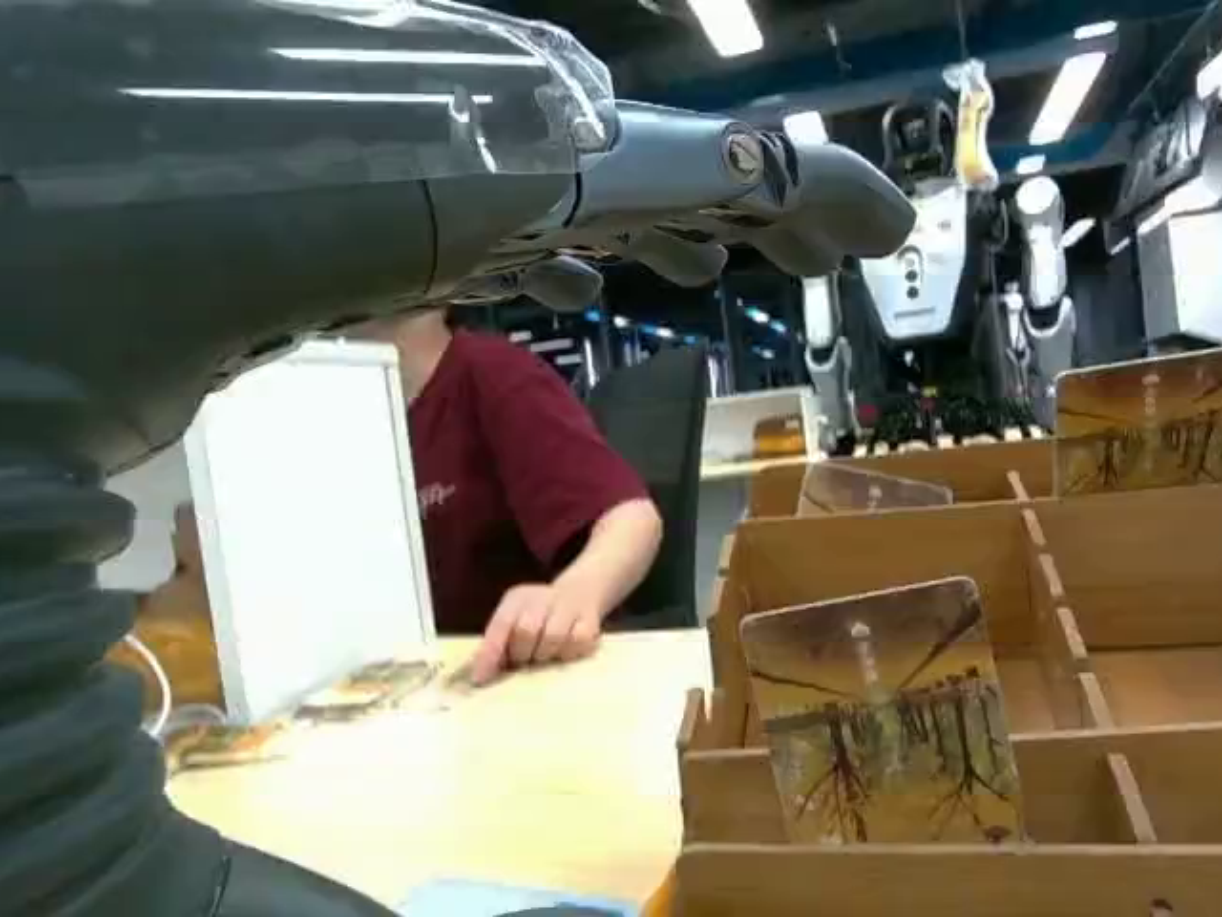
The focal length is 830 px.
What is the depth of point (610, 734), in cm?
49.2
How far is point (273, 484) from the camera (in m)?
0.568
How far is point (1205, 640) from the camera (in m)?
0.255
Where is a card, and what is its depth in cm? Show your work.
Location: (881, 713)
Opposite edges: (769, 747), (1003, 703)
Apparent size = sqrt((1003 - 769)^2 + (747 - 703)^2) = 238 px
Physical size: about 5.2 cm
Depth = focal length * physical size / apparent size = 830 * 5.2 / 238 = 18.1 cm
